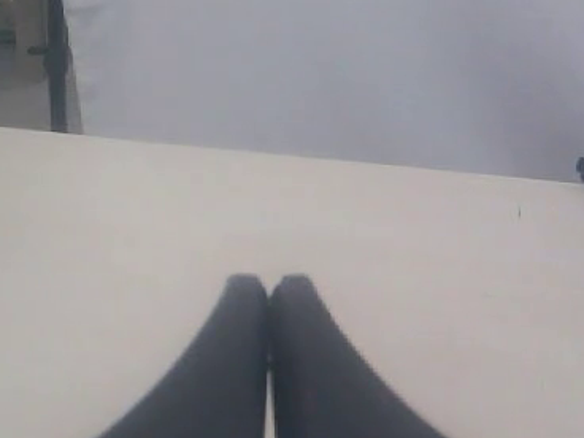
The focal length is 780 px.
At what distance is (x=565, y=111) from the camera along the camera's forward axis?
79.8 centimetres

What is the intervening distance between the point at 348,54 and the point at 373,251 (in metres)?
0.291

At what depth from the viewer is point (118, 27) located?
758 millimetres

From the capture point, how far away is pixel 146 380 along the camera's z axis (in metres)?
0.410

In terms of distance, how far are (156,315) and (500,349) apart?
7.78 inches

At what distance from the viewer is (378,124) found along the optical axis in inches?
31.61

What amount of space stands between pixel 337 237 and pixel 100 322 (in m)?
0.186

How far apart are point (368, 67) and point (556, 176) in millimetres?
231

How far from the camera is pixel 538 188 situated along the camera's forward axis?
66.7cm

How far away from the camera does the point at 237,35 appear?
2.501 feet

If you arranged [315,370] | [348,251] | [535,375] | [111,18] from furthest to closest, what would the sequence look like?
1. [111,18]
2. [348,251]
3. [535,375]
4. [315,370]

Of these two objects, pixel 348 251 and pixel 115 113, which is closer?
pixel 348 251

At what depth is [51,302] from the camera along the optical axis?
463 mm

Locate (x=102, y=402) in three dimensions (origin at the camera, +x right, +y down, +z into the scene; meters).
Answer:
(-0.093, 0.089, 0.393)

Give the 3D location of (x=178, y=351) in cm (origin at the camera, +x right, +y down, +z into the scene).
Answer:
(-6.1, 7.1, 43.1)

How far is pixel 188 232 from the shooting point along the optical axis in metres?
0.548

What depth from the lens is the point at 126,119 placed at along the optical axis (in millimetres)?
805

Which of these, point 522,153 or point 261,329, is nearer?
point 261,329

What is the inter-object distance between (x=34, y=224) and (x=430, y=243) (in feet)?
0.914

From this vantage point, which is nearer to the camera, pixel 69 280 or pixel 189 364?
pixel 189 364

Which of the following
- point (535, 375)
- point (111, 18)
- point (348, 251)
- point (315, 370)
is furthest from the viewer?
point (111, 18)

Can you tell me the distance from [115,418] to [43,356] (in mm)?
60

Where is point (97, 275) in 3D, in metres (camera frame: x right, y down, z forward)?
(-0.121, 0.035, 0.489)
